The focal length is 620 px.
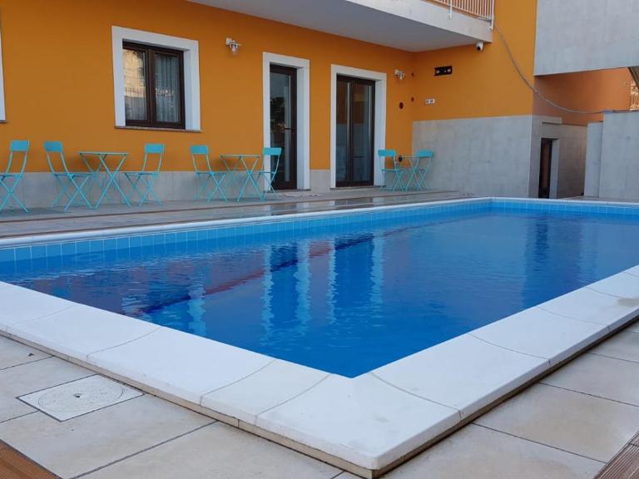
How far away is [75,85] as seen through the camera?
25.6 ft

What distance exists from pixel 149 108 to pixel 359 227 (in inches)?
139

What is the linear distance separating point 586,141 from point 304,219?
338 inches

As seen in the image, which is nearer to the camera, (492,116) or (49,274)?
(49,274)

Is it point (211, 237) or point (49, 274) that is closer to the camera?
point (49, 274)

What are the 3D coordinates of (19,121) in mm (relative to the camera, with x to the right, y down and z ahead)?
(-3557, -1396, 7336)

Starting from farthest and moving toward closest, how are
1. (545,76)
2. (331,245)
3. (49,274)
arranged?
(545,76) > (331,245) > (49,274)

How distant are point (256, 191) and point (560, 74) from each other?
6.32m

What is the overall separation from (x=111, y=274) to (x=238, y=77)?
220 inches

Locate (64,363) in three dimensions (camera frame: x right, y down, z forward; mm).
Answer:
(-1021, 498, 2474)

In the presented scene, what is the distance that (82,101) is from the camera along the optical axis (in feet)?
25.9

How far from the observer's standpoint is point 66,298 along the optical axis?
4004mm

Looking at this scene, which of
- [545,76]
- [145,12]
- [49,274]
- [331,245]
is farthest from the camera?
[545,76]

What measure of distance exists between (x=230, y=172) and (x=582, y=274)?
5.98m

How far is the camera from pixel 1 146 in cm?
719

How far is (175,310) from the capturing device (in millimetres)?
3789

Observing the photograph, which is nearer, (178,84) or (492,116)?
(178,84)

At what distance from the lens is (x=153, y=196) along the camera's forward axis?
860cm

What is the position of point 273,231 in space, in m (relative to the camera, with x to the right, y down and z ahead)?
(-0.52, -0.09, 6.92)

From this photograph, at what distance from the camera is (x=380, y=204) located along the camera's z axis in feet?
29.5

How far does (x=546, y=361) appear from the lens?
2389 mm

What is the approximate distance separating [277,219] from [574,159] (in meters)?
8.33

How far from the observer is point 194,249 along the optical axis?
231 inches
